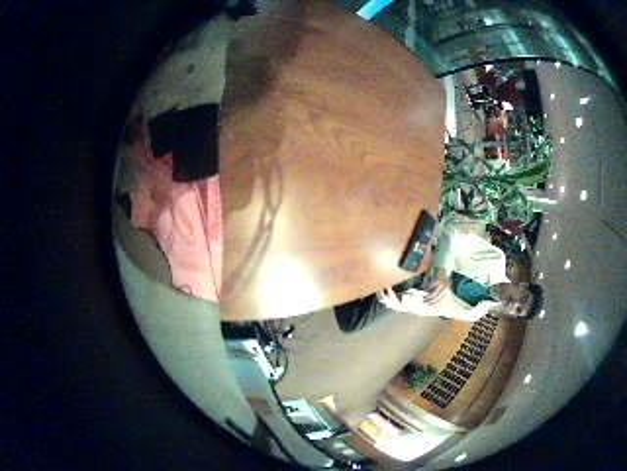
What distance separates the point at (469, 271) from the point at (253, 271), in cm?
About 83.1 centimeters, straight-line.
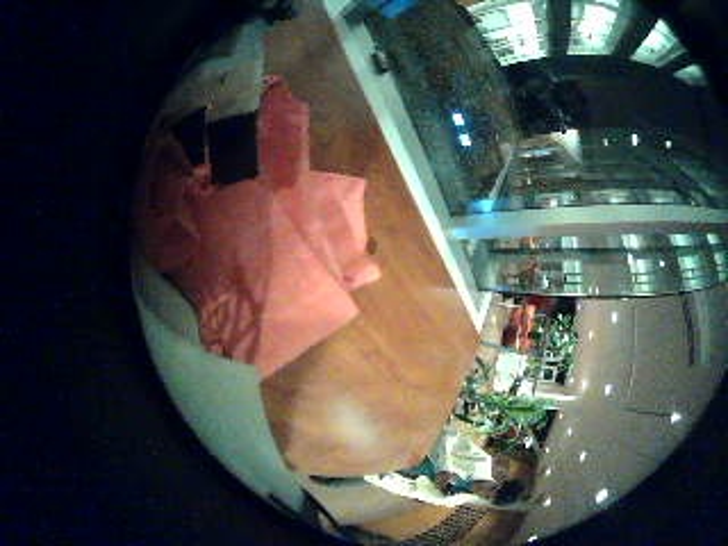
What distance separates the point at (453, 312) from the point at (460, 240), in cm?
About 56.8 centimeters, straight-line.
